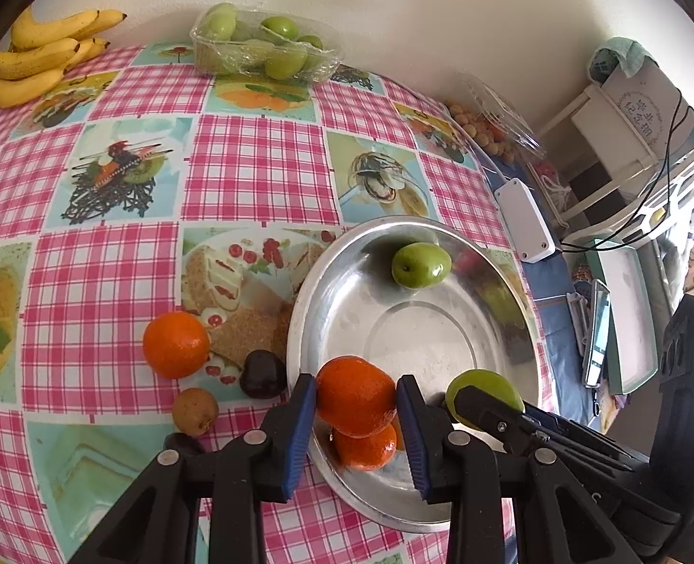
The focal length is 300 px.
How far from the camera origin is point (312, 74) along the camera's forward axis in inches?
11.22

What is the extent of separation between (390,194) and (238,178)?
0.470ft

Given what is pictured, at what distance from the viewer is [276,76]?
27.9cm

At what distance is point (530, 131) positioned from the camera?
1.338 feet

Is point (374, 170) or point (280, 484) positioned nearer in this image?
point (280, 484)

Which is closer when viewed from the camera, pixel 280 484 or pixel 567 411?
pixel 280 484

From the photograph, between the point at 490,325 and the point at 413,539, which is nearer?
the point at 413,539

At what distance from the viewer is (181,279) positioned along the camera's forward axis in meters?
0.167

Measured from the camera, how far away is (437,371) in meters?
0.220

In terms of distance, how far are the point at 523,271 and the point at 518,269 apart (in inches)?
0.45

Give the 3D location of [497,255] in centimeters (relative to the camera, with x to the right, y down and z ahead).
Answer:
(18.1, -3.5, 32.2)

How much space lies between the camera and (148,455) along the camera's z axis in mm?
116

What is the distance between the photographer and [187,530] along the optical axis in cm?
4.4

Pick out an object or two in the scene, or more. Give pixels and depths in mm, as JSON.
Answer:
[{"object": "small brown fruit", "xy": [194, 411], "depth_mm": 122}, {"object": "steel bowl", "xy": [343, 298], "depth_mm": 206}, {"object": "dark fruit", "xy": [262, 374], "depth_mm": 149}]

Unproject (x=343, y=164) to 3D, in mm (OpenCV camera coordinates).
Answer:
(-4, -114, 268)

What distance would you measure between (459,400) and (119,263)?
22.8 centimetres

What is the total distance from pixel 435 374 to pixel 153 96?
0.380 m

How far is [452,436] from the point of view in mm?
71
